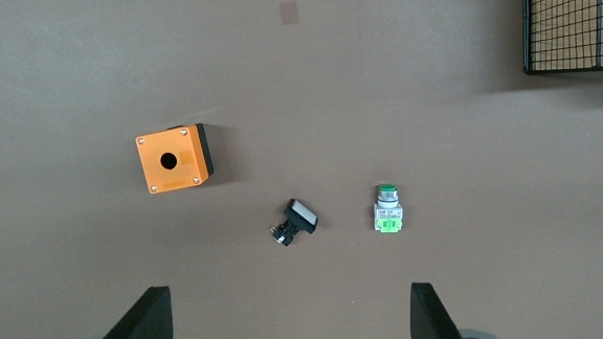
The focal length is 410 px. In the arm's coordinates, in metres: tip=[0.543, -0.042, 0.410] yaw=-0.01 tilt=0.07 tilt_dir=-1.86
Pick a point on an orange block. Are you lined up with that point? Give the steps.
Orange block: pixel (175, 157)
Going straight down, the gripper lands at: (317, 139)
Gap right in the picture ≈ -0.184 m
Gap up in the picture ≈ -0.011 m
Picture right, in the arm's axes = (cos(yaw), sin(yaw)) = (cos(-0.01), sin(-0.01)) = (1.000, -0.010)
Picture up, in the arm's axes = (-sin(yaw), cos(yaw)) = (0.010, 1.000)
Move = gap right × picture right + gap up × picture up = -0.184 × (1.000, -0.010) + (-0.011) × (0.010, 1.000) = (-0.184, -0.009) m
Goal = tip + move = (0.543, -0.042) + (-0.184, -0.009) = (0.359, -0.051) m
Length of the move = √((-0.184)² + (-0.009)²) = 0.184 m
Lined up (within 0.02 m)? 0.184 ≥ 0.02, so no
